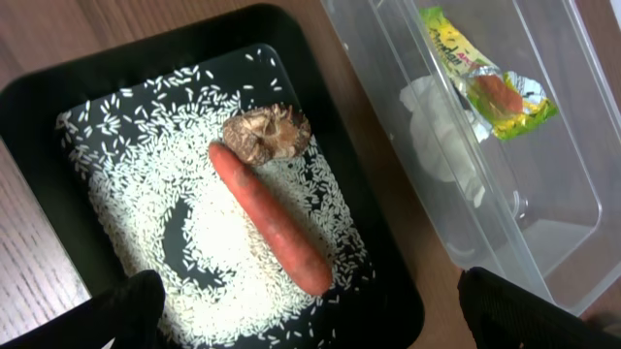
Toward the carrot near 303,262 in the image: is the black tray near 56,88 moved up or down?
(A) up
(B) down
B
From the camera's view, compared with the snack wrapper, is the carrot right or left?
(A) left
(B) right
A
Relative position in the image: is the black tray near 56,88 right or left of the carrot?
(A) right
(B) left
B
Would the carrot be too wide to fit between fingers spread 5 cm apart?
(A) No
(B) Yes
A
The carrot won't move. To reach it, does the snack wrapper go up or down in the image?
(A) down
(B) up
A
